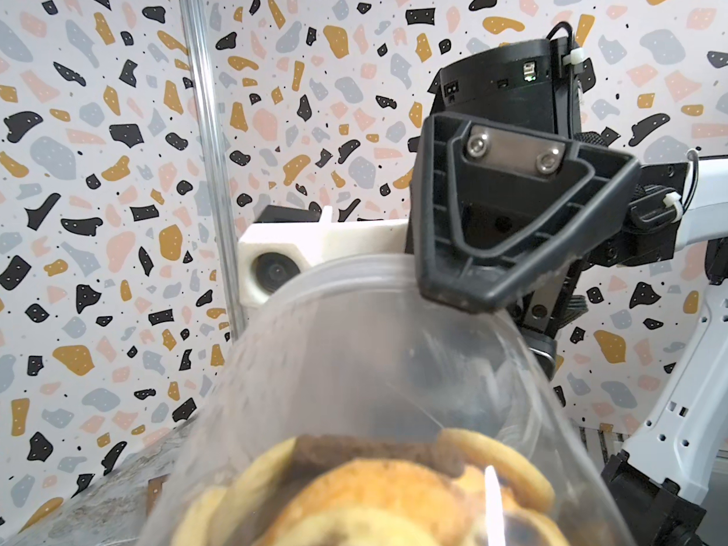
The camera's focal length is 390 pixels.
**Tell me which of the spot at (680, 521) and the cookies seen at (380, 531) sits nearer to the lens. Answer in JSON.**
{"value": "cookies seen at (380, 531)"}

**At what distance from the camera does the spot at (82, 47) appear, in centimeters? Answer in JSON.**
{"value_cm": 64.9}

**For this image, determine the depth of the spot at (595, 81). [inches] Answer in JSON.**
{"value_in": 23.1}

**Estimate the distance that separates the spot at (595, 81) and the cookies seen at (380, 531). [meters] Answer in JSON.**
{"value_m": 0.702}

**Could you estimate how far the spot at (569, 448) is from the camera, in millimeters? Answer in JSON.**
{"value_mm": 80}

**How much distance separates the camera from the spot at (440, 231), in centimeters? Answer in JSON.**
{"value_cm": 9.7}

